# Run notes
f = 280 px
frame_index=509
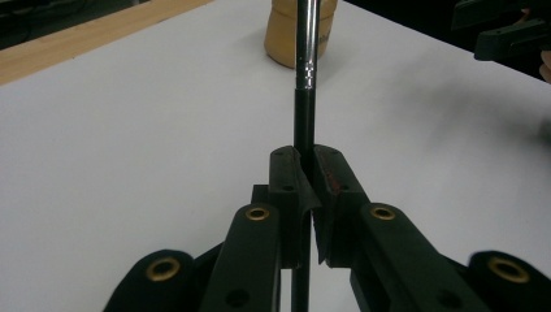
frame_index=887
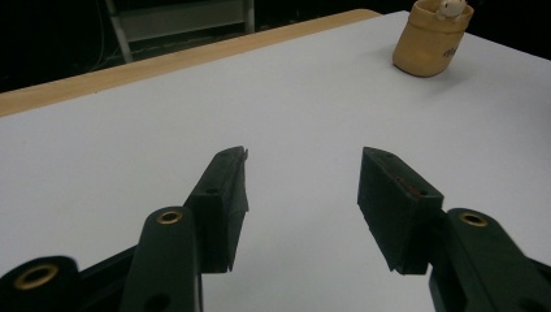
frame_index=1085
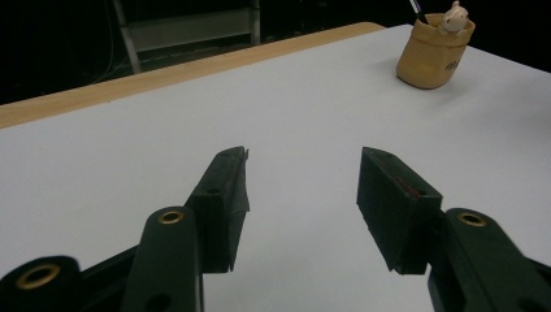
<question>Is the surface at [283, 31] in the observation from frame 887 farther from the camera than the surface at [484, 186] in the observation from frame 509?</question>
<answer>Yes.</answer>
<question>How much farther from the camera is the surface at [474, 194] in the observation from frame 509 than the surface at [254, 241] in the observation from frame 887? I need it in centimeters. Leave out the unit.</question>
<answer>5.6</answer>
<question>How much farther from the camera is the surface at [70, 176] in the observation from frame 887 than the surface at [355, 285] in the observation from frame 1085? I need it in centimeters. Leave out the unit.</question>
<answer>4.8</answer>
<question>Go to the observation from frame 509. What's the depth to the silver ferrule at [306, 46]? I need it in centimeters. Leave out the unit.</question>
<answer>9.4</answer>
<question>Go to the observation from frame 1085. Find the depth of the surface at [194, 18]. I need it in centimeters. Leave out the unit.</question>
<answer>159.6</answer>
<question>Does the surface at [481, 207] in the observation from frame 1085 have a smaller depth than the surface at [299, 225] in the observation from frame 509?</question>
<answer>No.</answer>
